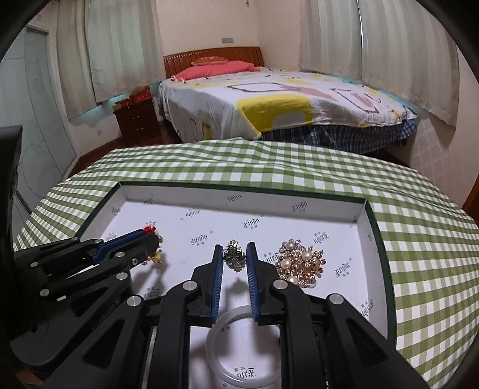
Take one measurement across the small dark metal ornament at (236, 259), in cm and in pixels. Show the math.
True size ≈ 1.9 cm
Edges: (227, 245), (242, 269)
Size in pixels = √((242 - 227)² + (269 - 245)²) = 28 px
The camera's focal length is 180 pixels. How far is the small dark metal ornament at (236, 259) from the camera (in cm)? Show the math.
Distance = focal length · true size / size in pixels = 180 · 1.9 / 28 = 12.2 cm
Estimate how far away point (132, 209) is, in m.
0.236
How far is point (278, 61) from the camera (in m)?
1.806
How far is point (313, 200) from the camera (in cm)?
18.0
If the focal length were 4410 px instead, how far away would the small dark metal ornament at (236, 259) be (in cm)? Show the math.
Distance = focal length · true size / size in pixels = 4410 · 1.9 / 28 = 299.2 cm
